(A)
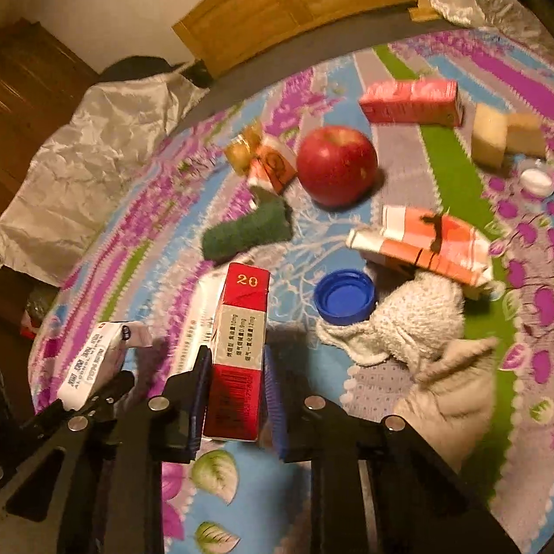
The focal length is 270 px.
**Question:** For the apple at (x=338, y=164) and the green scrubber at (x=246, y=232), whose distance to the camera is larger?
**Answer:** The green scrubber is further.

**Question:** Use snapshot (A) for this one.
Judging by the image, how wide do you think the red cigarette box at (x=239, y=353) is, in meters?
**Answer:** I'd estimate 0.023 m.

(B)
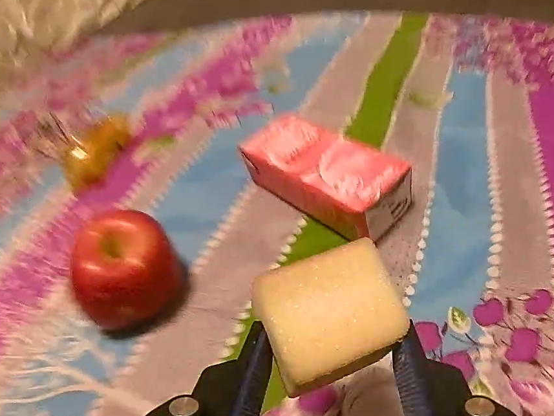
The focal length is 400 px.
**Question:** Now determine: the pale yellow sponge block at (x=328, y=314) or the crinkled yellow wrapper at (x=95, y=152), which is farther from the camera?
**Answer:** That would be the crinkled yellow wrapper.

